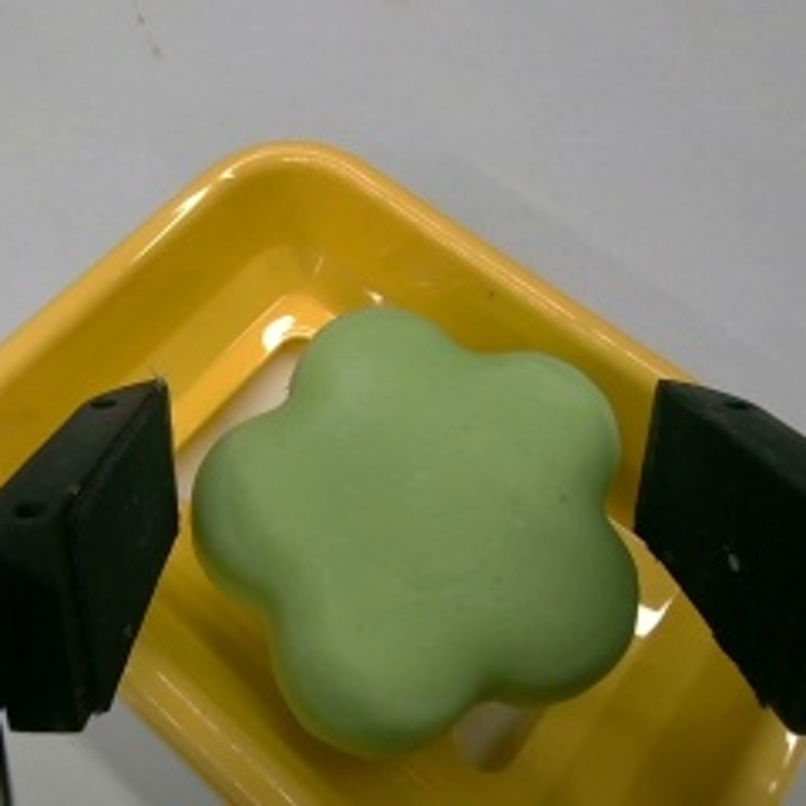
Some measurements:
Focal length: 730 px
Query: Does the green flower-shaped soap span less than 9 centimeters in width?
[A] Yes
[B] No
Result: A
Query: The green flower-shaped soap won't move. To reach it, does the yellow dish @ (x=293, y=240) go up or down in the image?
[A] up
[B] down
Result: B
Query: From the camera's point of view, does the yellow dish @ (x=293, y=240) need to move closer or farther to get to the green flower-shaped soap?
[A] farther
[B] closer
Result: B
